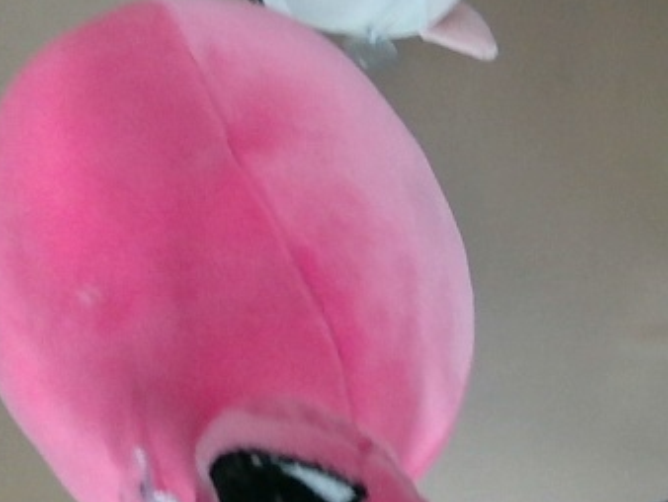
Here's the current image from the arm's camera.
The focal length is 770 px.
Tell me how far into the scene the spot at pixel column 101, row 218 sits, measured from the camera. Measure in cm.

18.3

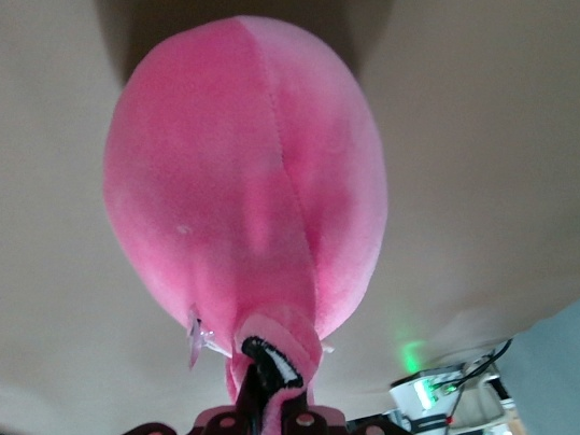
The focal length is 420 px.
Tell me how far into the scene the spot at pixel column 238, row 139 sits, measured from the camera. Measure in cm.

14.2

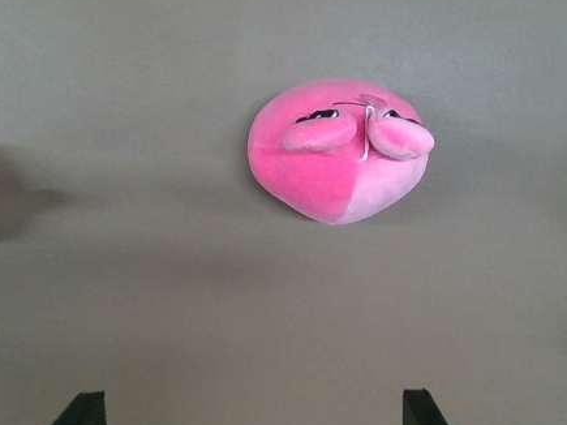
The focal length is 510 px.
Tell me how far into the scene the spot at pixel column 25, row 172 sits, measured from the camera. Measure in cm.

63.3

